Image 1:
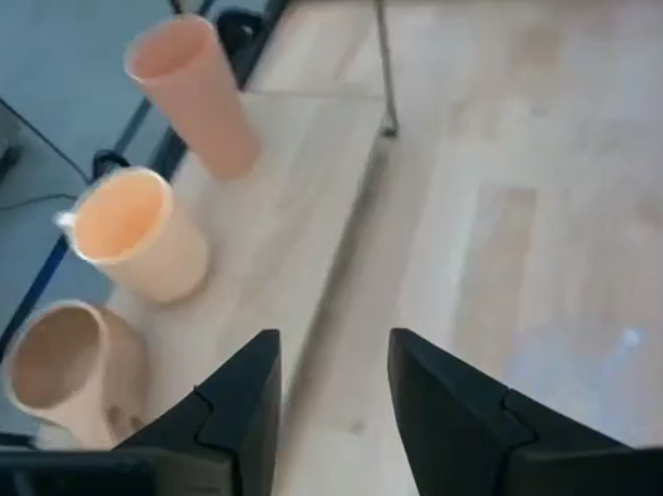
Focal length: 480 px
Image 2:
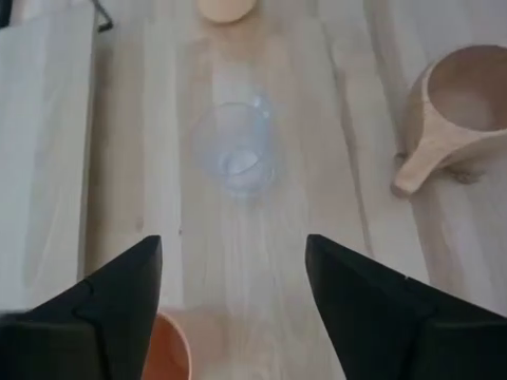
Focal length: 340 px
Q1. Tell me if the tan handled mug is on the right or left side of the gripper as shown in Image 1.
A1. left

